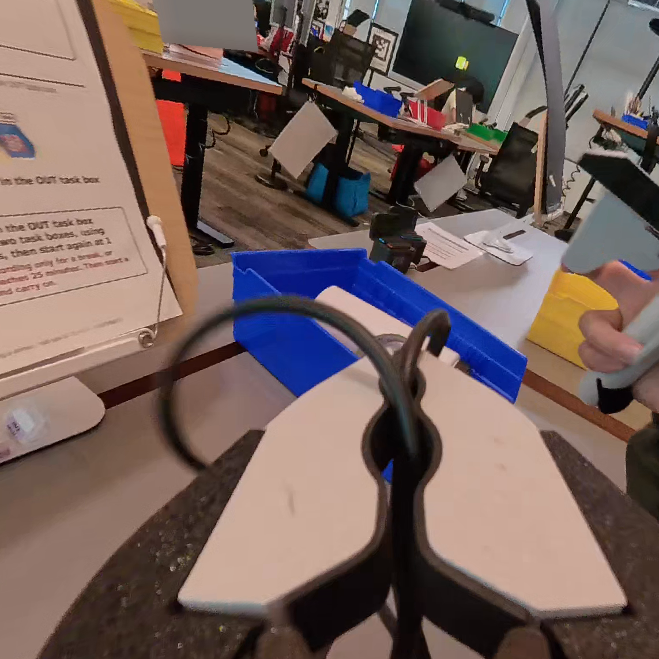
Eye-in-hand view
<question>What's the as-the-crow-flies distance from the point at x=144, y=573 to the point at x=423, y=542?
A: 6.1 cm B: 9.2 cm C: 13.7 cm D: 4.1 cm</question>
<answer>D</answer>
<question>Kindly provide the distance between the point at x=234, y=534 and the point at x=20, y=45.
A: 17.6 cm B: 35.0 cm</question>
<answer>B</answer>
<question>distance camera the point at x=316, y=185
A: 775.7 cm B: 1643.6 cm C: 366.1 cm</question>
<answer>C</answer>
<question>How far is the point at x=144, y=573 from me, looking through this camera?
A: 6.8 cm B: 18.6 cm C: 11.2 cm D: 30.7 cm</question>
<answer>A</answer>
<question>Find the distance between the point at x=234, y=534 and the camera.
A: 3.5 cm B: 1.7 cm C: 7.2 cm</question>
<answer>C</answer>
